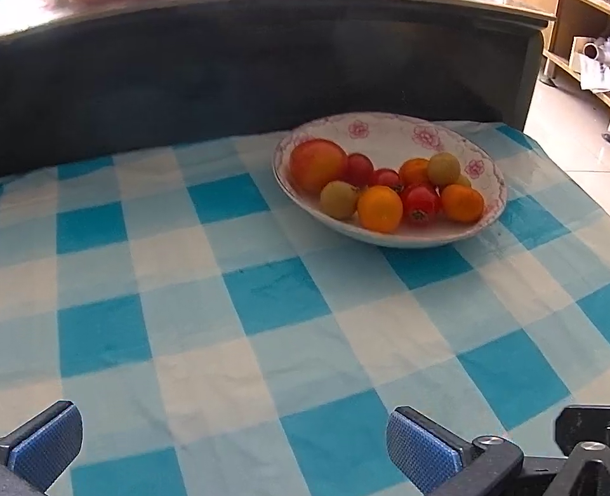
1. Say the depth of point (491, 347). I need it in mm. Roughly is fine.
Estimated at 269 millimeters.
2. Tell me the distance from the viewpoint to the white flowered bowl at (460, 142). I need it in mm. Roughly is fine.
Depth: 393 millimeters.
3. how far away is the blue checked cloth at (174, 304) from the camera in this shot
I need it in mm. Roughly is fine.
Around 284 millimeters.
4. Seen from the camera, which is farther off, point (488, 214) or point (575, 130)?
Point (575, 130), by depth.
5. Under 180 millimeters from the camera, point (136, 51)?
No
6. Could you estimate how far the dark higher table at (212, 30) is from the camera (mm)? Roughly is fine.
Its depth is about 365 millimeters.
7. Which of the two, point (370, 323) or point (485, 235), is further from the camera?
Farther: point (485, 235)
